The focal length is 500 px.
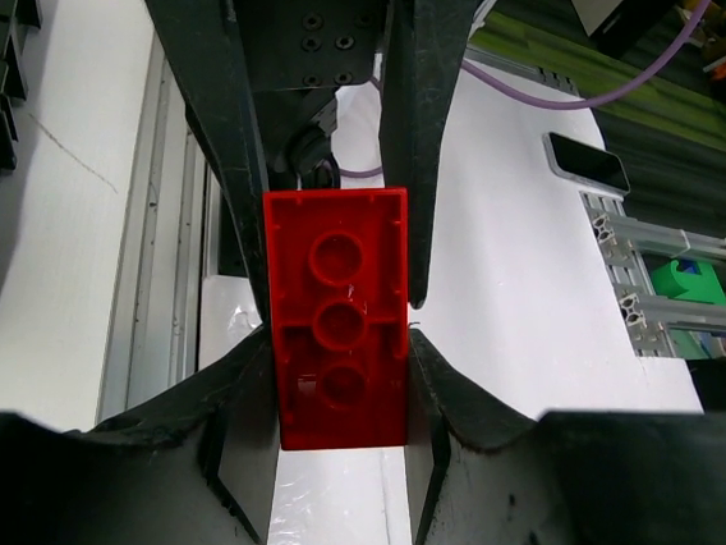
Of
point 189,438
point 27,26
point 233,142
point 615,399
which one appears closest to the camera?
point 189,438

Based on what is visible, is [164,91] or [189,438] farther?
[164,91]

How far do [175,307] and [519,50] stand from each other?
9.056 feet

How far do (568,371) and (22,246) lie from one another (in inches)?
20.89

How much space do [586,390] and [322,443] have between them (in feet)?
1.654

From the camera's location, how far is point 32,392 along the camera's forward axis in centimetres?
33.6

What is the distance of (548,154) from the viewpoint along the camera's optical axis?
72.2 cm

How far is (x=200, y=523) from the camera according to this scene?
2.83 inches

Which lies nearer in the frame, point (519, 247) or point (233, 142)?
point (233, 142)

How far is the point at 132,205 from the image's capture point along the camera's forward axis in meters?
0.434

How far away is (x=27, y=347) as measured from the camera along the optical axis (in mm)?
347

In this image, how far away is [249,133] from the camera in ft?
0.369

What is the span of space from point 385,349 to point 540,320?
0.489 m

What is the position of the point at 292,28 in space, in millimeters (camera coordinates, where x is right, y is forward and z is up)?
(-20, 142, 69)

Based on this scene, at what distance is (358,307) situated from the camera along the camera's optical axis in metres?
0.117

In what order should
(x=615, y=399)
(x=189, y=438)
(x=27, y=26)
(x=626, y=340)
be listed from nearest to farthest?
(x=189, y=438)
(x=27, y=26)
(x=615, y=399)
(x=626, y=340)

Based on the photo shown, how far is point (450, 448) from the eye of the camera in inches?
2.53

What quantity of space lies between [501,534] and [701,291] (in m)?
0.823

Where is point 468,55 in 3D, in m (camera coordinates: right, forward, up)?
(0.158, 0.753, 0.325)

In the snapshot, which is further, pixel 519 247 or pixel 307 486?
pixel 519 247

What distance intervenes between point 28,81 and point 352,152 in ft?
1.015

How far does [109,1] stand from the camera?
1.700ft

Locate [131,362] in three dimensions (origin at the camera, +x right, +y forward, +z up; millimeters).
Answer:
(-175, 377, -68)
